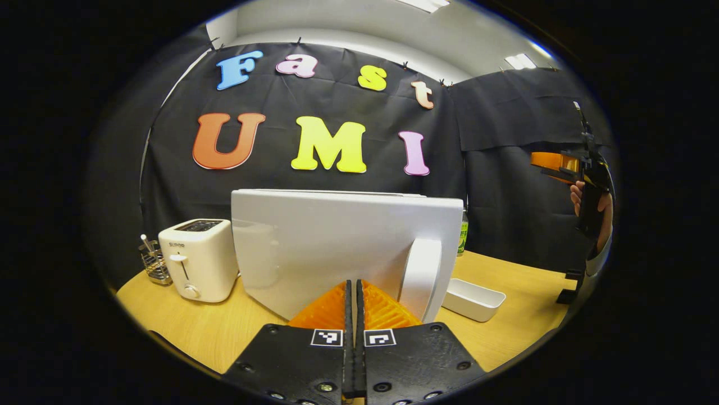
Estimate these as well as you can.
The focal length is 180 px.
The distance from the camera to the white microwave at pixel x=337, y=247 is 15.4cm.
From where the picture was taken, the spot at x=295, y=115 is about 67.1cm away.
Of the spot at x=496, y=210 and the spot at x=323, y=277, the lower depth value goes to the spot at x=323, y=277.
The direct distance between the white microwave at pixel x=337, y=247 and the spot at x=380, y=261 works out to 4.0cm.
